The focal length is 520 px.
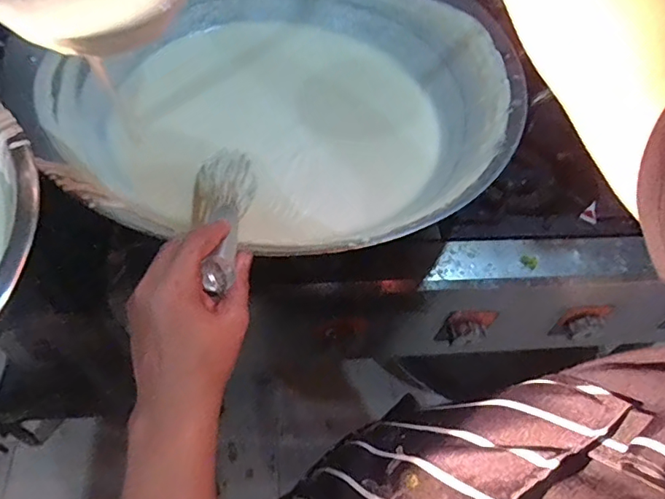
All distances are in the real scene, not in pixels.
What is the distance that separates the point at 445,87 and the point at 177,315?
0.498 metres

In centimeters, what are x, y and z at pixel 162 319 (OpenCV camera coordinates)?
(-10.7, 4.4, 32.9)

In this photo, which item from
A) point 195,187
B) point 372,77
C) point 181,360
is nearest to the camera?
point 181,360

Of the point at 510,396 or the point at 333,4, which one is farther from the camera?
the point at 333,4

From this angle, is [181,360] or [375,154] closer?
[181,360]

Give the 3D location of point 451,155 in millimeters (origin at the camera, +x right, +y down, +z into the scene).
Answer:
(141, -112, 602)

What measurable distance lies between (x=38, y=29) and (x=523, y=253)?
1.780ft

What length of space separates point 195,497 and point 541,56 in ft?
1.064

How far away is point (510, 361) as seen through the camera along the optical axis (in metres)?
0.829

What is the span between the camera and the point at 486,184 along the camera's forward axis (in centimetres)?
49.9

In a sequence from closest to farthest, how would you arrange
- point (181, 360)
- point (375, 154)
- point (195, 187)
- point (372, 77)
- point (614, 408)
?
point (614, 408) → point (181, 360) → point (195, 187) → point (375, 154) → point (372, 77)

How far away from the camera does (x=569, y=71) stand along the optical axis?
0.928ft

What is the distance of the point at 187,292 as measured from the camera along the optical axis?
32.6 centimetres

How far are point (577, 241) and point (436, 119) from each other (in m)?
0.242

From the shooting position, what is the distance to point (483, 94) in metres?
0.625

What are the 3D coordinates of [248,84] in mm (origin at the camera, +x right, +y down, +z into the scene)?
(-114, -226, 705)

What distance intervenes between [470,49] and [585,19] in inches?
16.41

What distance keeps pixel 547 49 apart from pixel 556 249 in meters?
0.424

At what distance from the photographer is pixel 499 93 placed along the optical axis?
1.980ft

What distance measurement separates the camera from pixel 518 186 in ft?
2.221

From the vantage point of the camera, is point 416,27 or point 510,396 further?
point 416,27

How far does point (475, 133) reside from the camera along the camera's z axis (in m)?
0.597

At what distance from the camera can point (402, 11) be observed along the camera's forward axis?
0.714m
